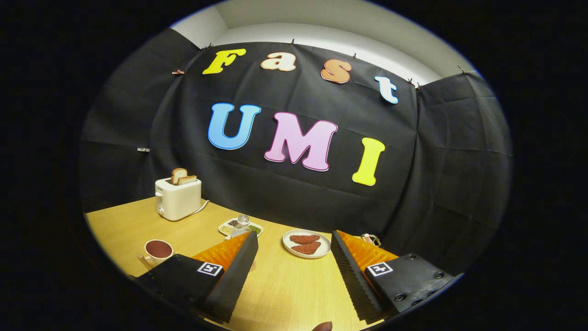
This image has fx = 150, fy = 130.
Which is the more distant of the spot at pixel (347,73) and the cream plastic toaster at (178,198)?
The spot at pixel (347,73)
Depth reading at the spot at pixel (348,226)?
79.1 cm
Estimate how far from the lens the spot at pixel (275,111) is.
75.4 cm
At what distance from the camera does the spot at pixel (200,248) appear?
33.7 cm
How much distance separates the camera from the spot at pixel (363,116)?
74.8 cm
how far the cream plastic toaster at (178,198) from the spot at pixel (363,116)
101.0 cm
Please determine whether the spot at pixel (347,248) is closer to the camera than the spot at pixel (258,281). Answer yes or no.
Yes
